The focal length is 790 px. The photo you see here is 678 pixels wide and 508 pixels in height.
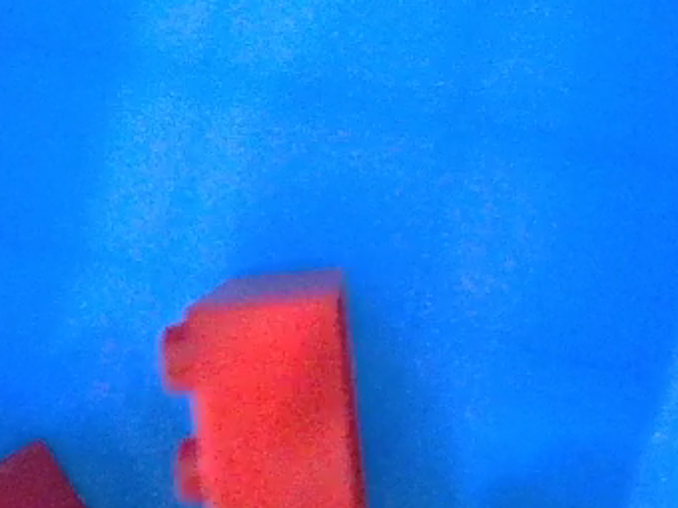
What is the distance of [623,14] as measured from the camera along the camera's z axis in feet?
0.443

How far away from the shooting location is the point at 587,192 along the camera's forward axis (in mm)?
135

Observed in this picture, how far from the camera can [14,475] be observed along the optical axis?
0.118m

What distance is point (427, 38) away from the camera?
0.134 metres

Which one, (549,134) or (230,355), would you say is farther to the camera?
(549,134)

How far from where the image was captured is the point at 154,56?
0.434 feet

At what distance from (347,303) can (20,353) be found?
0.058 meters

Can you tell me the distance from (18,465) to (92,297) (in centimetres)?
3.1

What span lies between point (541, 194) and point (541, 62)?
2.1 cm

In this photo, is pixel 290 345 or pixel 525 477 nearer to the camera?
pixel 290 345

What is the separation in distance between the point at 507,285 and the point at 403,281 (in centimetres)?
1.7

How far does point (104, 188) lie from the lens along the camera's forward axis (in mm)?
132

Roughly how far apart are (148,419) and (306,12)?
0.074 meters

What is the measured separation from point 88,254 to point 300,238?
0.120ft

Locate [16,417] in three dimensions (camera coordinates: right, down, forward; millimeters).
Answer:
(-57, 29, 132)

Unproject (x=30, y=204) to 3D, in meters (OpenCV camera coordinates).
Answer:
(-0.054, -0.009, 0.131)

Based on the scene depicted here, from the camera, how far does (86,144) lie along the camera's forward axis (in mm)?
132

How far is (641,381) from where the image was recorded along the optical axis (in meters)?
0.135

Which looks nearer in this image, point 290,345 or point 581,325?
point 290,345

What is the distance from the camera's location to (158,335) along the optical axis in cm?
13.2

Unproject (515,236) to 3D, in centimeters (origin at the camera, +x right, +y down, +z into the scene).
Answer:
(2.8, -0.3, 13.4)
